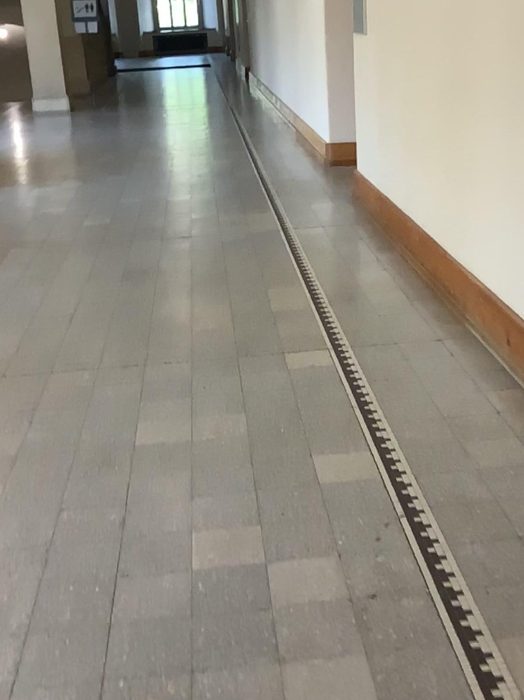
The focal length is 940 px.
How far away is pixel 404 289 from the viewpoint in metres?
4.83

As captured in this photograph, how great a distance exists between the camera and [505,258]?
384 cm

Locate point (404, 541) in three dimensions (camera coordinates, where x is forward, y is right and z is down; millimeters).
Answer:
(2621, 390, 524)

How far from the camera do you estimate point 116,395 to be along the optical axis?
3705 millimetres

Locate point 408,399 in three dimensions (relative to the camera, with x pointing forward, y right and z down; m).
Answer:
(3.55, 0.55, 0.19)

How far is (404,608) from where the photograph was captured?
92.5 inches

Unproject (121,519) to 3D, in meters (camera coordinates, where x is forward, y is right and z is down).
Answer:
(2.82, -0.41, 0.50)

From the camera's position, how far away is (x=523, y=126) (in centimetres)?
345

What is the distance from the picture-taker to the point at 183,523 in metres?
2.78

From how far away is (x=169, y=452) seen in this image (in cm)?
321

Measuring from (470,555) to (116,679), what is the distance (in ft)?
3.20

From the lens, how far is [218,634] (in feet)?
7.55

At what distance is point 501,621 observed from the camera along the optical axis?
2273mm

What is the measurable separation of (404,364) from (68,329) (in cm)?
164
